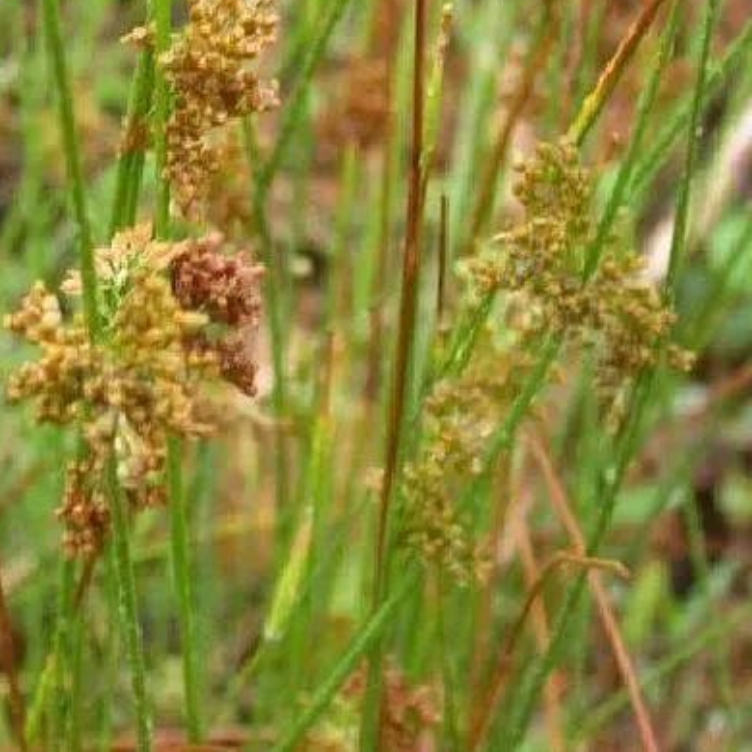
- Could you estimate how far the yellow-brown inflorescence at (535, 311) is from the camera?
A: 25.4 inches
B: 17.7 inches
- B
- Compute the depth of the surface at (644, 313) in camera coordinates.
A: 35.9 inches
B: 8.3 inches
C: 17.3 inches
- C
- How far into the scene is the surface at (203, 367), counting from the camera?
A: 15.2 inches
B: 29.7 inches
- A
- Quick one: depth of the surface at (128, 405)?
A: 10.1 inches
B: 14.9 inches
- B
